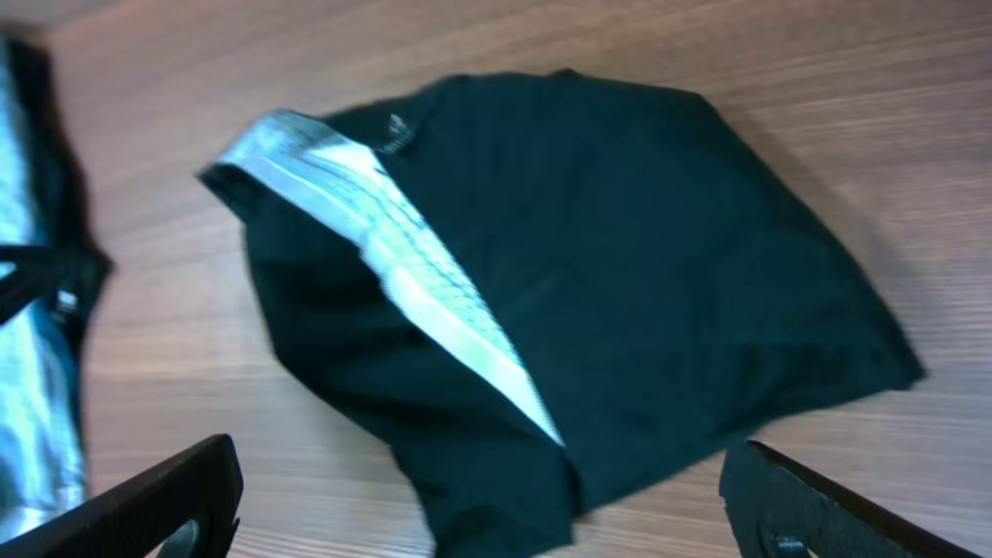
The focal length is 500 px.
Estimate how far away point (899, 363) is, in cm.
25.2
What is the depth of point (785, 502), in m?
0.076
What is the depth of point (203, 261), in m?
0.441
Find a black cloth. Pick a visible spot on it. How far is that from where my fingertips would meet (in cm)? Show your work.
Where the fingertips would meet: at (489, 462), depth ≈ 9.5 cm
Black cloth: at (690, 310), depth ≈ 27.5 cm
Ahead = object depth − fingertip depth = 27.5 − 9.5 = 18.0 cm
Right of the fingertips ≈ 11.0 cm
Down from the fingertips ≈ -1.7 cm
Straight-line distance = √(ahead² + right² + down²) = √(18.0² + 11.0² + (-1.7)²) = 21.2 cm
